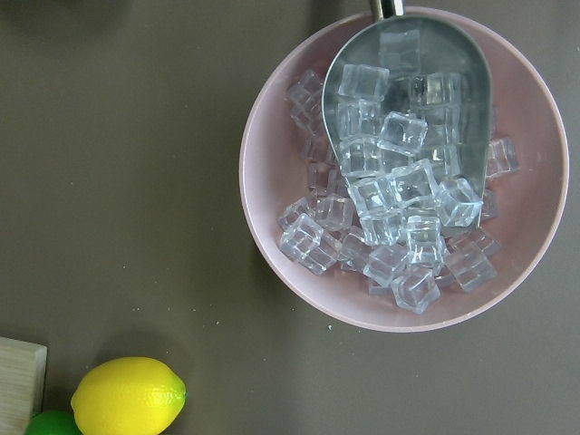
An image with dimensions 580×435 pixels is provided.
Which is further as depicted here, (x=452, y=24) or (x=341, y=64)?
(x=341, y=64)

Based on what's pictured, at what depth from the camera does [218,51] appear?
0.363 metres

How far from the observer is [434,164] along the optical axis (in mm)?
265

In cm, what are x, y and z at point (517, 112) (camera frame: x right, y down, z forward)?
(15.0, -6.8, 27.7)

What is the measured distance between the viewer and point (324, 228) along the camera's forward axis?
0.308m

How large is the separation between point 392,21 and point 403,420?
31.8 centimetres

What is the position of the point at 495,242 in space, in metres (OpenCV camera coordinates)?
(0.139, 0.018, 0.285)

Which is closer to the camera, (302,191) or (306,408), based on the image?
(302,191)

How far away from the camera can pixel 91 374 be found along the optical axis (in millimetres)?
340

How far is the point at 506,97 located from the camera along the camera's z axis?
0.913 ft

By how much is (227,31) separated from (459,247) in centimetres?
26.0

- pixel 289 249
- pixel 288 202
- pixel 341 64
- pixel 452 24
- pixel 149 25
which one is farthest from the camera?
pixel 149 25

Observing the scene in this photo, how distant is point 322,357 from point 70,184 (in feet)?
0.901

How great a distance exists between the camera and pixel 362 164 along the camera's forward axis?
270 mm

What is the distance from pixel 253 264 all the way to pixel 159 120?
152 millimetres

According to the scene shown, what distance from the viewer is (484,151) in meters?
0.255

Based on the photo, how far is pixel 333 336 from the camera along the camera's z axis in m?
0.366

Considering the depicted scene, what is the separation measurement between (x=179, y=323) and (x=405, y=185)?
0.775 feet

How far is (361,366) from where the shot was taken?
365mm

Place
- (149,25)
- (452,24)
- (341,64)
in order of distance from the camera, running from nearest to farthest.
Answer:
(452,24) → (341,64) → (149,25)

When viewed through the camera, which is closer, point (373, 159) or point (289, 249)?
point (373, 159)

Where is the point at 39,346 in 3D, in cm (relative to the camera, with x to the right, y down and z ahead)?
(-23.1, 12.0, 38.3)

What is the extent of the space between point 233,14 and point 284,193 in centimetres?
16.5
